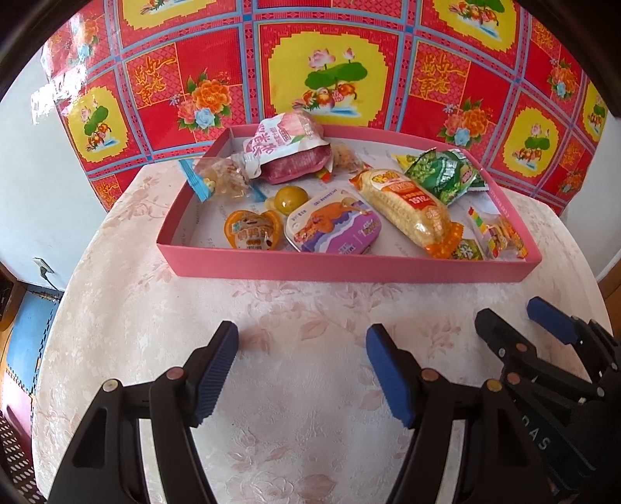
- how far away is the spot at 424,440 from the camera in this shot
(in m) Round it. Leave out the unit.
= 0.04
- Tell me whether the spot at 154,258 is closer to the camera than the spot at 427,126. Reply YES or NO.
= YES
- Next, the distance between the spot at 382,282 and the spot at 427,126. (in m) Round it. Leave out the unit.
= 0.20
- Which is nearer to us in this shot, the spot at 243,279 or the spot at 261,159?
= spot at 243,279
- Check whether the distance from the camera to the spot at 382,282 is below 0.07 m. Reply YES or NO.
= NO
